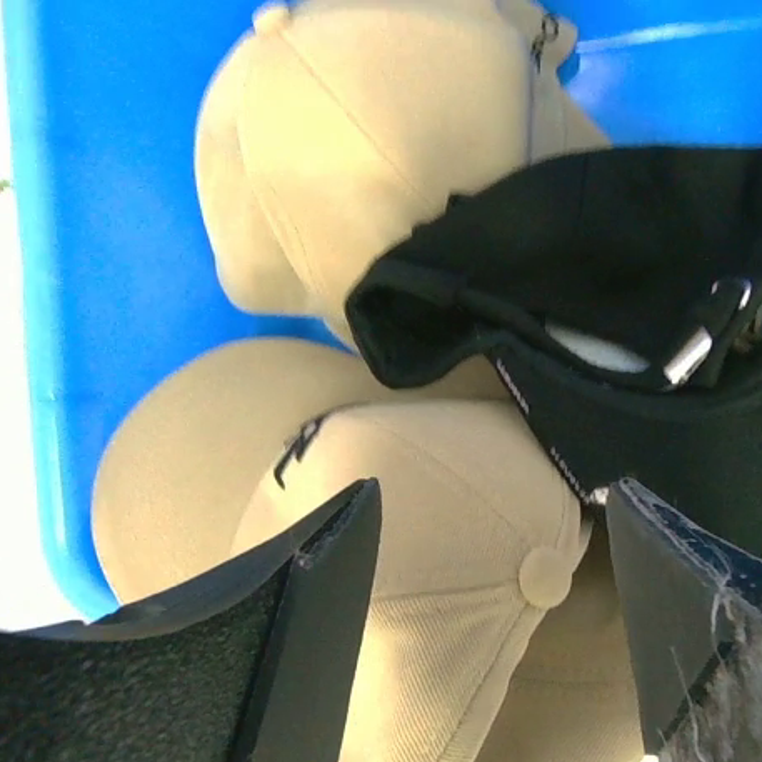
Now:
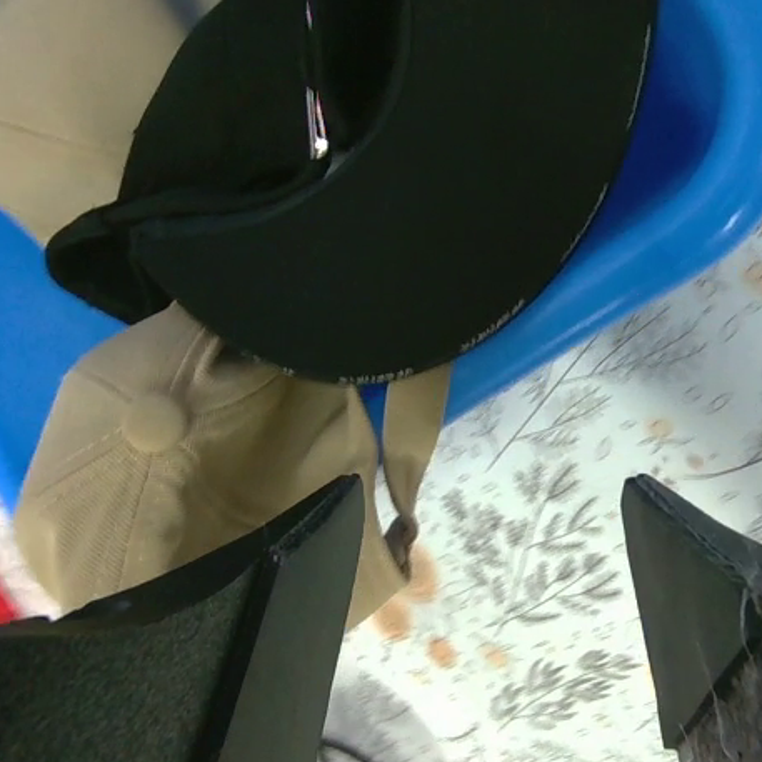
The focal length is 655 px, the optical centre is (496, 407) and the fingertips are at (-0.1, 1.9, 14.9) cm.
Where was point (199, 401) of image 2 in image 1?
[572, 567]
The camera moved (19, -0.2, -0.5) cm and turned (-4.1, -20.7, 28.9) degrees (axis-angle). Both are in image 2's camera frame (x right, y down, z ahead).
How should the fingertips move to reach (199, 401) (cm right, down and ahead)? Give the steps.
In image 1: (572, 567)
Lens distortion: small
Without the rotation = (572, 567) rotated by (4.1, 20.7, -28.9) degrees = (890, 411)
Parallax in x = 890 - 199 = 691 px
Pixels from centre = 890 - 496 = 394 px
Depth = (focal length * move right - pixels from centre * move ahead) / parallax = (655 * 19 - 394 * (-0.5)) / 691 = (12445 - (-197)) / 691 = 12642 / 691 = 18.3 cm
Right of the camera = (x - centre x) * depth / focal length = (199 - 496) * 18.3 / 655 = -8.3 cm
Down from the camera = (y - centre y) * depth / focal length = (401 - 407) * 18.3 / 655 = -0.2 cm
From the fingertips = (right, down, depth) - fingertips = (-8.3, -0.2, 18.3) - (-0.1, 1.9, 14.9) = (-8.2, -2.1, 3.4) cm
Between the fingers? no
